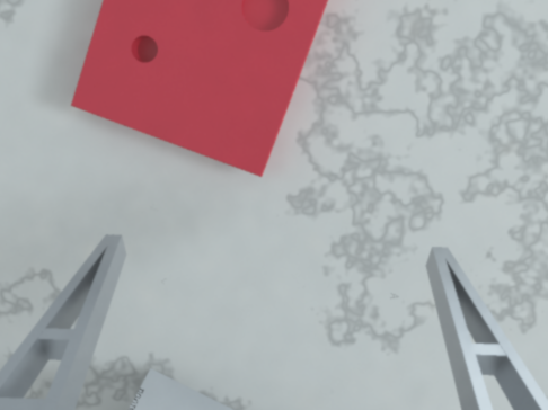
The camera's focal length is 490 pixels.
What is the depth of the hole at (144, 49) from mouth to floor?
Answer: 6 millimetres
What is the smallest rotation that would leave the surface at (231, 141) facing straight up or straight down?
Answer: 0°
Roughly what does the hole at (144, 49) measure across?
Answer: 9 millimetres
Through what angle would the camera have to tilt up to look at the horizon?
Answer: 76°
